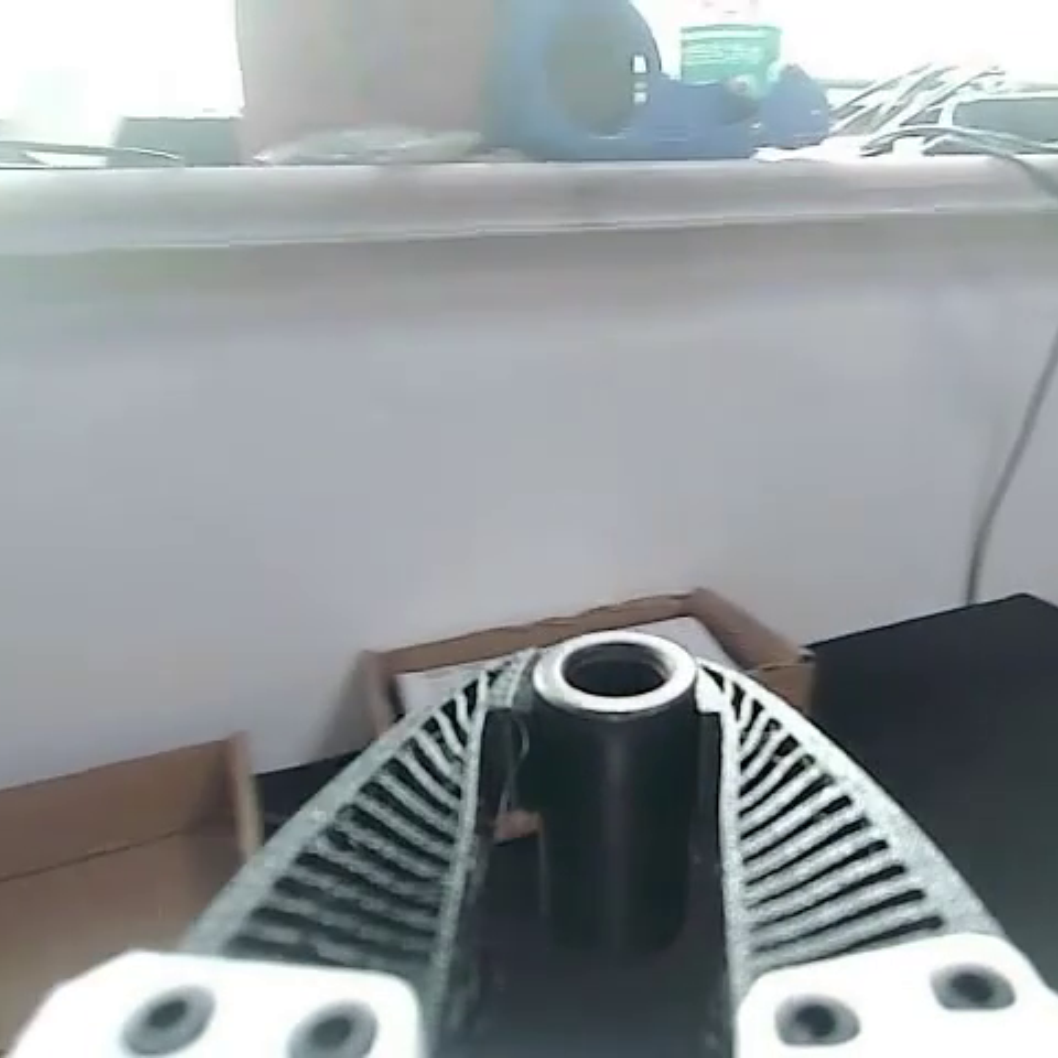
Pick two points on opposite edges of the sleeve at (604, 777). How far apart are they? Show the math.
Real span ≈ 4.0 cm
Endpoints: (598, 950), (610, 633)
Span in the image = √((610 − 598)² + (950 − 633)²) = 317 px
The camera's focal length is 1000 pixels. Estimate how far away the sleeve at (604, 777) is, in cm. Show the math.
Distance from the camera = focal length × real span ÷ span in the image = 1000 × 4.0 ÷ 317 = 12.6 cm
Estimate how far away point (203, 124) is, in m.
0.435
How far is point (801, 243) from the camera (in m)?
0.517
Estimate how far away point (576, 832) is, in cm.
12.3
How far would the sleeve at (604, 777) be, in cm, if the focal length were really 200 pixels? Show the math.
Distance from the camera = focal length × real span ÷ span in the image = 200 × 4.0 ÷ 317 = 2.5 cm
